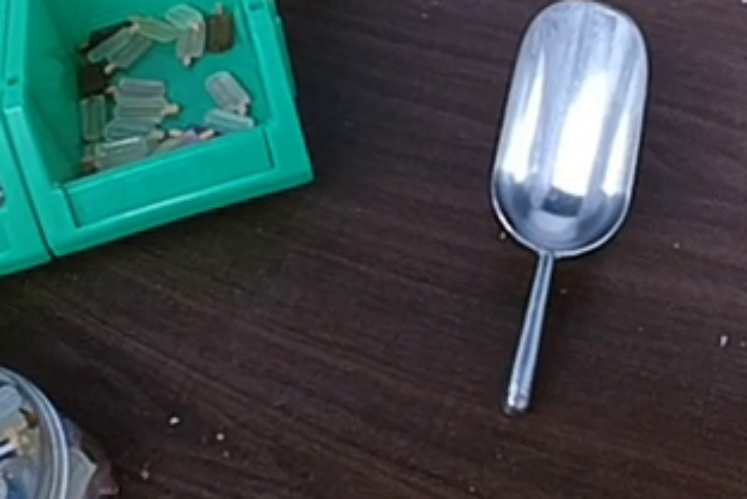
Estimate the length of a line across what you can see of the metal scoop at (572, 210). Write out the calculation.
Physical span ~ 5.3 cm
Endpoints: (493, 196), (622, 220)
Span in pixels = sqrt((622 - 493)**2 + (220 - 196)**2) = 131 px
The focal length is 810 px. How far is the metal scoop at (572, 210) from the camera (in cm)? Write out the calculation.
Depth = focal length * physical span / span in pixels = 810 * 5.3 / 131 = 32.8 cm
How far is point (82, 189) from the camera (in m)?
0.316
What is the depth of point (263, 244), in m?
0.357
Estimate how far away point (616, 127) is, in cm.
32.8
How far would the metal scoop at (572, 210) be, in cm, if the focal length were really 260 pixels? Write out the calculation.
Depth = focal length * physical span / span in pixels = 260 * 5.3 / 131 = 10.5 cm
